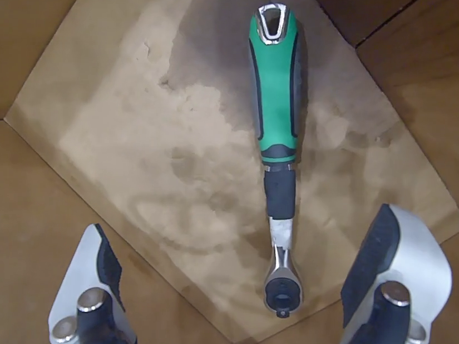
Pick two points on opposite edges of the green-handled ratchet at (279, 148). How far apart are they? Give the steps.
Actual size ≈ 20.0 cm
Endpoints: (272, 4), (289, 315)
Size in pixels = √((289 − 272)² + (315 − 4)²) = 311 px
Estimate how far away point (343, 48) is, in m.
0.156
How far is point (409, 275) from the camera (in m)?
0.075
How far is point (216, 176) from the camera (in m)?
0.196
